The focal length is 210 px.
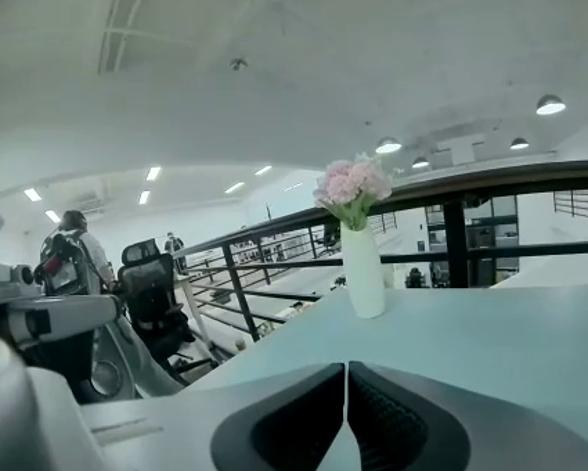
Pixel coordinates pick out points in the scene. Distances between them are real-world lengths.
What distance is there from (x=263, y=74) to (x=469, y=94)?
4.048 metres

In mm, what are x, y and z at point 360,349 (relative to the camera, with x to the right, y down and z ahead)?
(99, 182, 291)

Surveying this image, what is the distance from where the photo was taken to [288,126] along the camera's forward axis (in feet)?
12.234

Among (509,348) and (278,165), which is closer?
(509,348)

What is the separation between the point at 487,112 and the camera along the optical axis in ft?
11.260

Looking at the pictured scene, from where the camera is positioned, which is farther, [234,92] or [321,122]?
[321,122]

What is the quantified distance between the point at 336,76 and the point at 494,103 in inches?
146.49

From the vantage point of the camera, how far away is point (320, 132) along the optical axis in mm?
4208

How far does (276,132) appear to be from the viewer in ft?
11.825

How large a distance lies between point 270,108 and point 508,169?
148.24 inches

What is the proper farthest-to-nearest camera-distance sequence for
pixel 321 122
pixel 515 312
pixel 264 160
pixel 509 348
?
pixel 321 122 > pixel 264 160 > pixel 515 312 > pixel 509 348

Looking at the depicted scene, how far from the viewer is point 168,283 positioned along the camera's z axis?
1765mm

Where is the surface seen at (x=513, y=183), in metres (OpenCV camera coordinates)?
(0.543, -0.158, 0.351)

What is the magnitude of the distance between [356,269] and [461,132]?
6.460m

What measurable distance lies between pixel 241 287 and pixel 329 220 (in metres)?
1.015

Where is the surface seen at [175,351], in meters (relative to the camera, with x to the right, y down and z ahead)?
(-0.970, 0.850, 1.467)

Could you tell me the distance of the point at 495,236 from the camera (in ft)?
16.384

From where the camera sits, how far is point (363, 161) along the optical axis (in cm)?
29.3

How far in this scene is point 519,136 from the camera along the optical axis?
3301 millimetres

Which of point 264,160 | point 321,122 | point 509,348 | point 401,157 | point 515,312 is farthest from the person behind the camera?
point 401,157

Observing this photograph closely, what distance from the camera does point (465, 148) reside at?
4356 millimetres

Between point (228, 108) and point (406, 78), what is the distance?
9.938ft

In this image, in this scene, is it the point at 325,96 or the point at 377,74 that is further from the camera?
the point at 325,96
